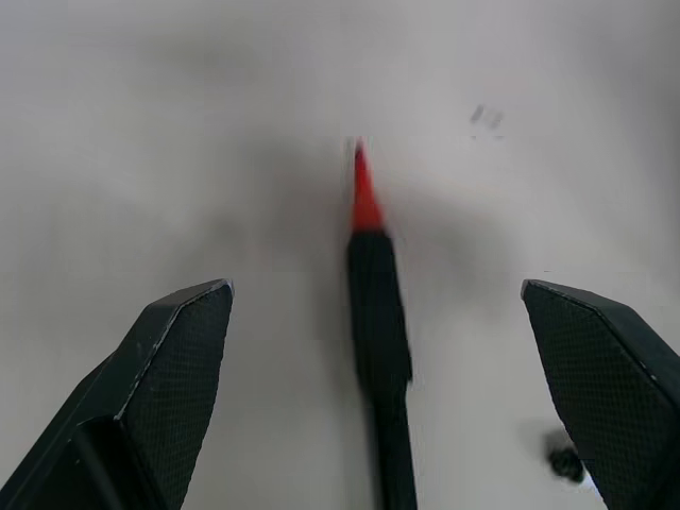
Input: Is pixel x=378, y=295 nearer to the point the photo was taken from than pixel x=183, y=475?
Output: No.
Input: how about pixel x=647, y=423, is it farther than 50 mm from the camera
Output: Yes.
Input: distance from camera to pixel x=192, y=406 (millimeters)?
Output: 75 mm or so.
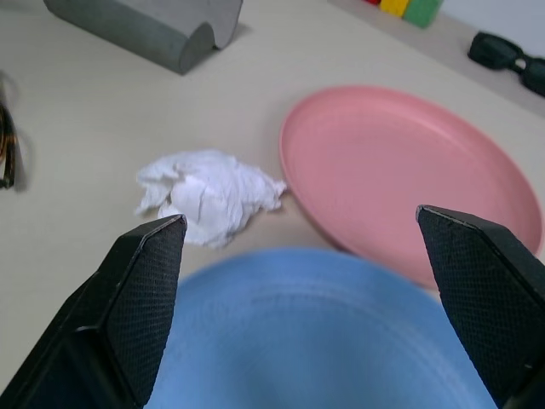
Input: Is pixel x=44, y=274 nearer to the point the photo was taken from than pixel x=294, y=207?
Output: Yes.
Input: how about pixel x=500, y=344, is it farther than 100 mm from the camera
Output: No.
Input: distance from camera to pixel x=157, y=44 (millimeters)?
Output: 295 mm or so.
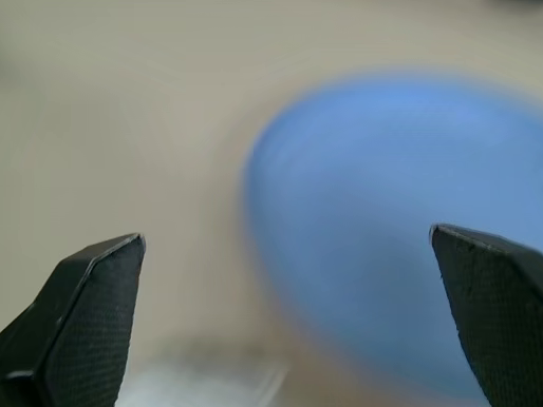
Input: Is pixel x=127, y=251 nearer to the point the photo was taken from than pixel x=49, y=335?
Output: No.
Input: how about pixel x=10, y=332, is it farther than 100 mm from the camera
Output: No.
Input: distance from camera to pixel x=498, y=251 (millimeters)?
Output: 78 mm or so.
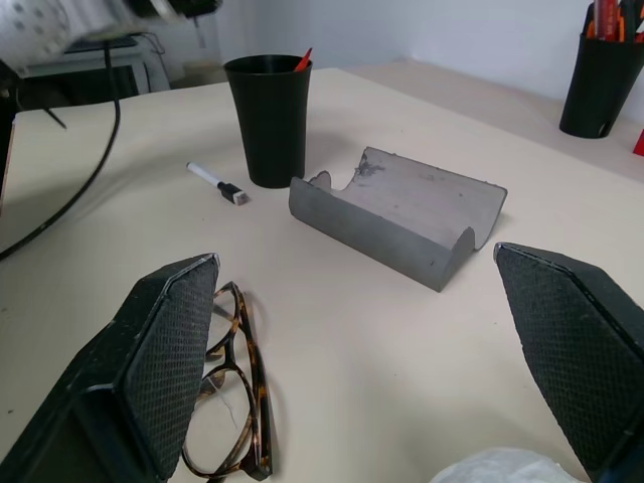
Input: Is pixel x=579, y=383 nearer to the point the photo was taken from than pixel x=457, y=417?
Output: Yes.
Input: how about pixel x=276, y=414, is it farther than 460 mm from the camera
Output: No.
Input: distance from camera to pixel x=286, y=440 (millimeters)?
Output: 204 mm or so.
